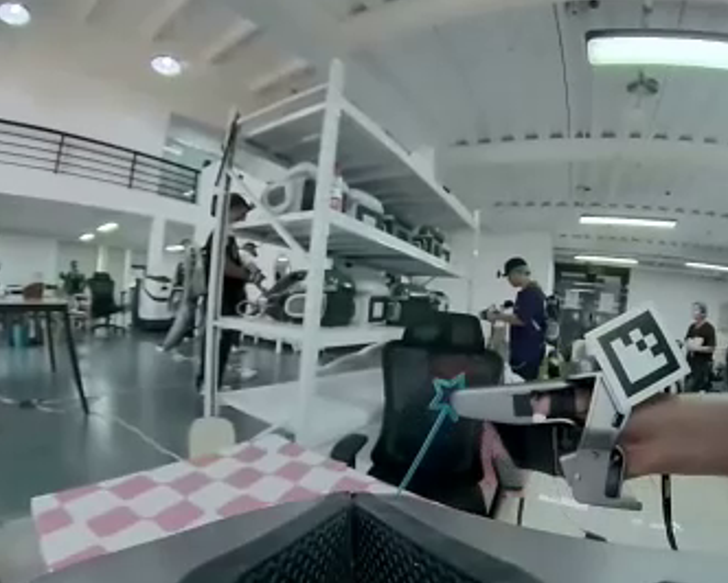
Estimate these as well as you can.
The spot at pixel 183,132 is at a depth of 6412 mm.
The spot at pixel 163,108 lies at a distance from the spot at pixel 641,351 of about 8038 mm.
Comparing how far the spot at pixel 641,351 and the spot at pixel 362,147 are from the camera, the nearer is the spot at pixel 641,351.
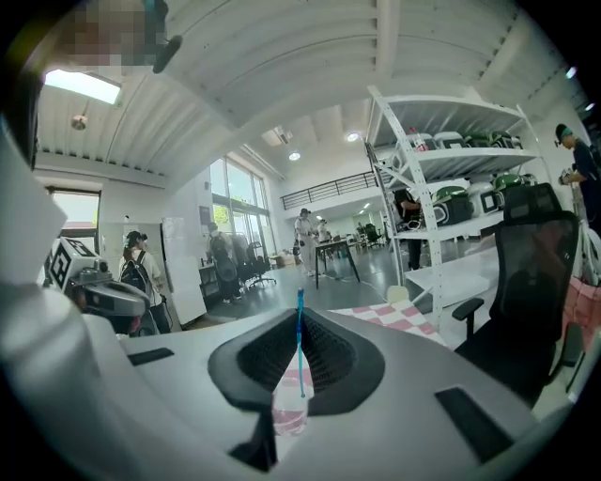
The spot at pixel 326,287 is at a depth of 2422 mm.
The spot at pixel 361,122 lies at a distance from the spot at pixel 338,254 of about 5760 mm.
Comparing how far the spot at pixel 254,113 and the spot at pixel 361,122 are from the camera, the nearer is the spot at pixel 254,113.
